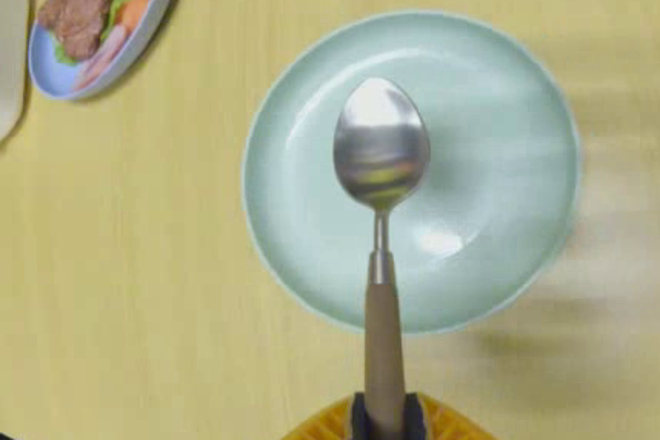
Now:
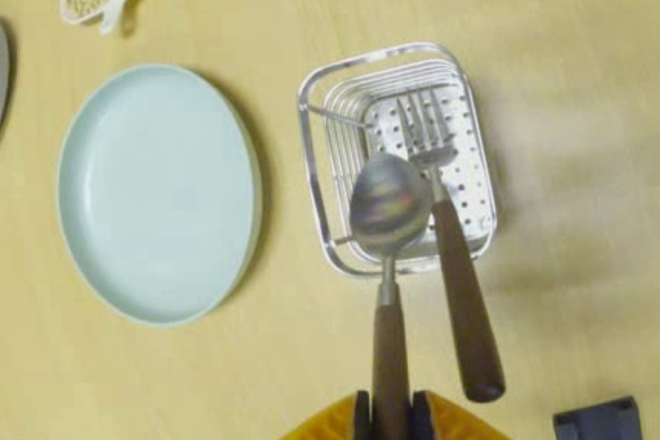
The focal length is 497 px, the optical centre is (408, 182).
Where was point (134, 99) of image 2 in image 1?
[391, 48]
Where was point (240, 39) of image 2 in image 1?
[542, 14]
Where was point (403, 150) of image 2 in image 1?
out of view
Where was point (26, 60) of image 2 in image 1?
out of view
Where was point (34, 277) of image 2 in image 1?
[144, 244]
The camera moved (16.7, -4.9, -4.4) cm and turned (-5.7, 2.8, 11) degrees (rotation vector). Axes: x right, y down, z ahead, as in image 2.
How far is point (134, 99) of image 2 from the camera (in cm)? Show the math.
Match in image 1: (391, 48)
Lens distortion: too large to triangulate
Depth ≈ 34.2 cm
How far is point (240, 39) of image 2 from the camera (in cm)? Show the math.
Match in image 1: (542, 14)
Lens distortion: too large to triangulate
Depth ≈ 33.3 cm
